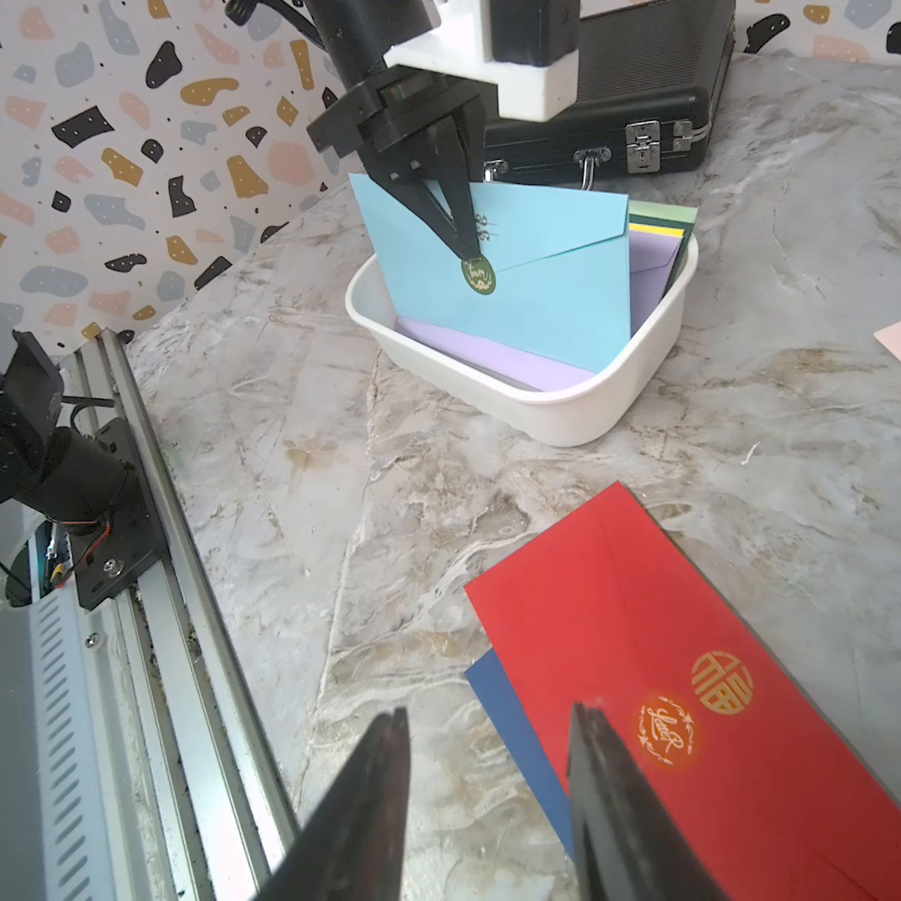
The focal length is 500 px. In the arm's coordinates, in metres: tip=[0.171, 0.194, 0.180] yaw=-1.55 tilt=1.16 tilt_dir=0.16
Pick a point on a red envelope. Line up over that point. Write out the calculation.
Red envelope: at (714, 703)
Where the gripper would land: (606, 816)
Error right in the picture ≈ 0.054 m
Error up in the picture ≈ 0.039 m
Picture right, in the arm's axes = (cos(yaw), sin(yaw)) = (cos(-1.55), sin(-1.55)) = (0.021, -1.000)
Picture up, in the arm's axes = (-sin(yaw), cos(yaw)) = (1.000, 0.021)
Move = error right × picture right + error up × picture up = 0.054 × (0.021, -1.000) + 0.039 × (1.000, 0.021) = (0.040, -0.053) m
New position = tip + move = (0.171, 0.194) + (0.040, -0.053) = (0.211, 0.141) m
Length of the move = √(0.040² + (-0.053)²) = 0.066 m
Lined up already (within 0.02 m)? 0.066 ≥ 0.02, so no
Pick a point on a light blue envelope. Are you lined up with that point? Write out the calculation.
Light blue envelope: at (543, 287)
Where the gripper would land: (606, 816)
Error right in the picture ≈ 0.004 m
Error up in the picture ≈ 0.250 m
Picture right, in the arm's axes = (cos(yaw), sin(yaw)) = (cos(-1.55), sin(-1.55)) = (0.021, -1.000)
Picture up, in the arm's axes = (-sin(yaw), cos(yaw)) = (1.000, 0.021)
Move = error right × picture right + error up × picture up = 0.004 × (0.021, -1.000) + 0.250 × (1.000, 0.021) = (0.250, 0.001) m
New position = tip + move = (0.171, 0.194) + (0.250, 0.001) = (0.421, 0.195) m
Length of the move = √(0.250² + 0.001²) = 0.250 m
Lined up (within 0.02 m)? 0.250 ≥ 0.02, so no
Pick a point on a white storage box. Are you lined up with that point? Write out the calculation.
White storage box: at (528, 414)
Where the gripper would land: (606, 816)
Error right in the picture ≈ -0.015 m
Error up in the picture ≈ 0.180 m
Picture right, in the arm's axes = (cos(yaw), sin(yaw)) = (cos(-1.55), sin(-1.55)) = (0.021, -1.000)
Picture up, in the arm's axes = (-sin(yaw), cos(yaw)) = (1.000, 0.021)
Move = error right × picture right + error up × picture up = -0.015 × (0.021, -1.000) + 0.180 × (1.000, 0.021) = (0.180, 0.019) m
New position = tip + move = (0.171, 0.194) + (0.180, 0.019) = (0.351, 0.213) m
Length of the move = √(0.180² + 0.019²) = 0.181 m
Lined up (within 0.02 m)? 0.181 ≥ 0.02, so no
